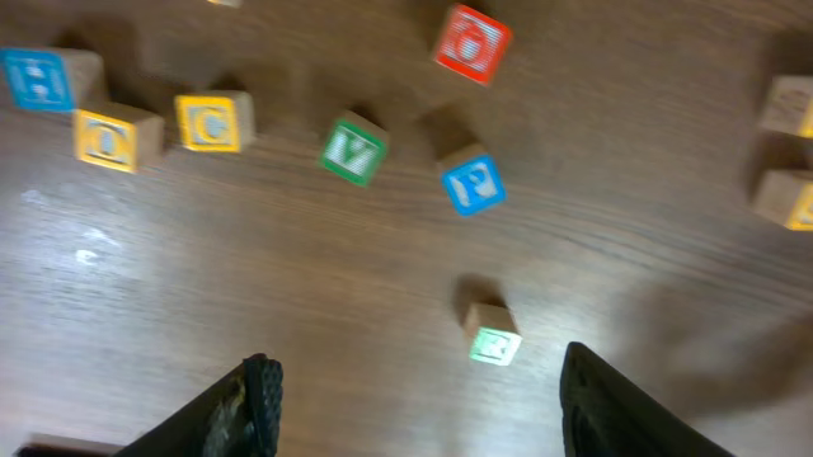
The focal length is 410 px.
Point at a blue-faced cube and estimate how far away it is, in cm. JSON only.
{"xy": [55, 76], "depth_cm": 21.8}
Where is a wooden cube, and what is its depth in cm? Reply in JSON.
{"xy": [117, 128], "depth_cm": 23.0}
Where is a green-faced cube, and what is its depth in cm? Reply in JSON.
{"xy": [357, 145], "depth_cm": 23.5}
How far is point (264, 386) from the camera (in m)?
0.096
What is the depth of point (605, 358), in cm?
34.4
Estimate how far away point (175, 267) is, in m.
0.303
